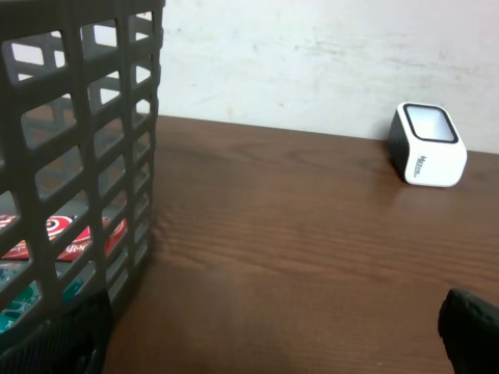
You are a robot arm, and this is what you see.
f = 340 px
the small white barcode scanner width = 11.8 centimeters
